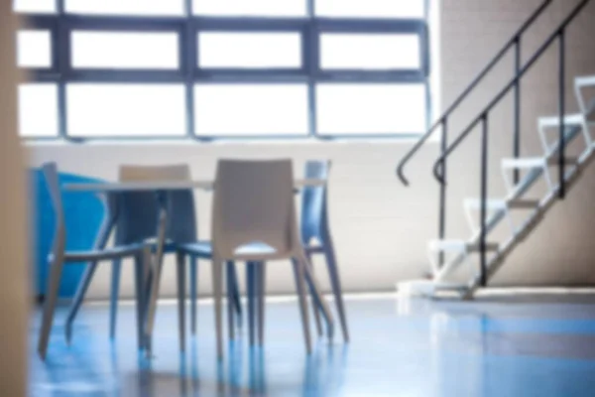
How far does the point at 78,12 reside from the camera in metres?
10.5

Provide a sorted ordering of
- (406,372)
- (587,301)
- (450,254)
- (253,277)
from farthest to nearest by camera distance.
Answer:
(450,254), (587,301), (253,277), (406,372)

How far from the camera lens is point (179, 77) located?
1075 cm

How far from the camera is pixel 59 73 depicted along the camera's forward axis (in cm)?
1055

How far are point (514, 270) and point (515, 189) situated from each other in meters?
1.09

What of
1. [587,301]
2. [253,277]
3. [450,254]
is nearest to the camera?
[253,277]

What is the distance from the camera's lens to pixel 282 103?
36.1ft

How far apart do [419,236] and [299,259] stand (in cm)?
471

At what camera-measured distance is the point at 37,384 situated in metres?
5.11

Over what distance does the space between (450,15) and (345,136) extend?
48.9 inches

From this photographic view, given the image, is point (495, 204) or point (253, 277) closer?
point (253, 277)

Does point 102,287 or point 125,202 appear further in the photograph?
point 102,287

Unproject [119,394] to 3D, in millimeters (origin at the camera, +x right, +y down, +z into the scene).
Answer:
(-609, 671, 4856)

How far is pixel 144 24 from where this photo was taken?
10.6 m

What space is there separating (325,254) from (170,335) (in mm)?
1014

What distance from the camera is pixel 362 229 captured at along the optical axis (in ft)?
35.4

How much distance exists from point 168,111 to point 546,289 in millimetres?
3170

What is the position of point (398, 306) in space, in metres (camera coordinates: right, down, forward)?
(0.65, 0.70, 9.17)

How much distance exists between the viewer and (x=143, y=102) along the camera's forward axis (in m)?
10.7

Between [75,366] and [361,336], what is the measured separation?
1.75 meters

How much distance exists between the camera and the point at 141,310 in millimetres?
6628

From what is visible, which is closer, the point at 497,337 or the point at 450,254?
the point at 497,337

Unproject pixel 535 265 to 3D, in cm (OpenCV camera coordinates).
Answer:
(184, 52, 1100)
